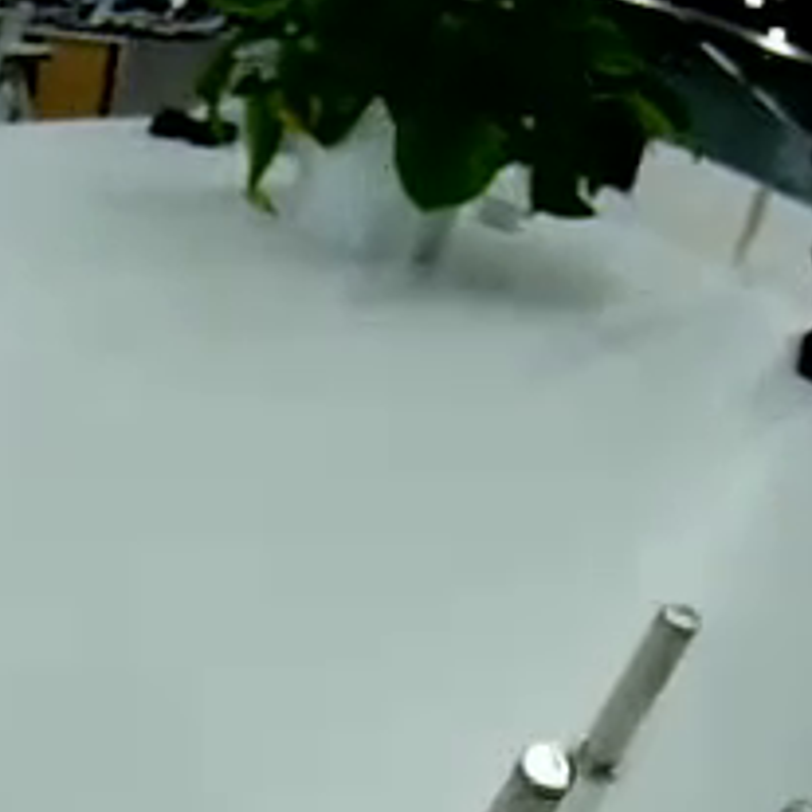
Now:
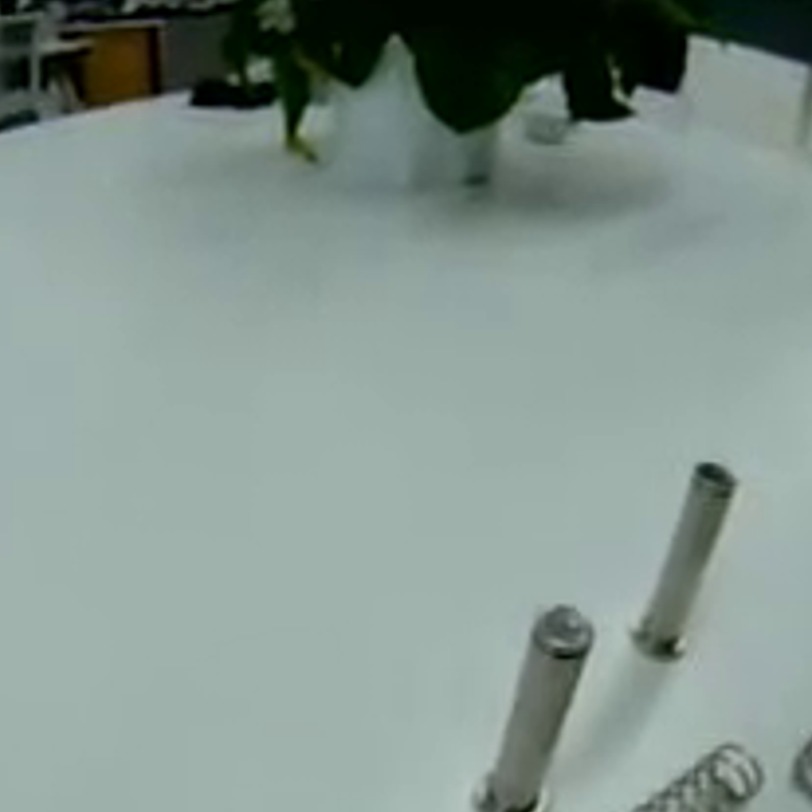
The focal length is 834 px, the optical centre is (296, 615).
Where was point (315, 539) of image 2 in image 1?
[260, 620]
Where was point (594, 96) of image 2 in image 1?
[560, 192]
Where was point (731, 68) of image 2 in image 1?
[689, 178]
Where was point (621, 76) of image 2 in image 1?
[590, 178]
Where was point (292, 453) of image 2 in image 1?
[237, 523]
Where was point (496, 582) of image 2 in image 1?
[438, 686]
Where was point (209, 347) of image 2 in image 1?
[157, 395]
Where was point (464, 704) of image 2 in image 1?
[407, 811]
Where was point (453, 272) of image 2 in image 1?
[402, 350]
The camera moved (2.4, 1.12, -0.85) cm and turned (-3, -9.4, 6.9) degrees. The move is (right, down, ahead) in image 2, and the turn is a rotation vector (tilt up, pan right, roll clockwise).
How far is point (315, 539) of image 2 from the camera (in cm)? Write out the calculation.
Match in image 1: (260, 620)
Lens distortion: small
Without the rotation = (260, 620) rotated by (3, 9.4, -6.9) degrees = (395, 572)
Disparity in x = 395 − 315 = 80 px
Pixels from centre = 395 − 296 = 99 px
Depth = (focal length × move right − pixels from centre × move ahead) ÷ disparity = (834 × 2.4 − 99 × (-0.85)) ÷ 80 = (2001.6 − (-84.15)) ÷ 80 = 2085.75 ÷ 80 = 26.1 cm
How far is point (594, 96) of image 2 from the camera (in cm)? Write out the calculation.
Match in image 1: (560, 192)
Lens distortion: too large to triangulate
Depth ≈ 51.2 cm
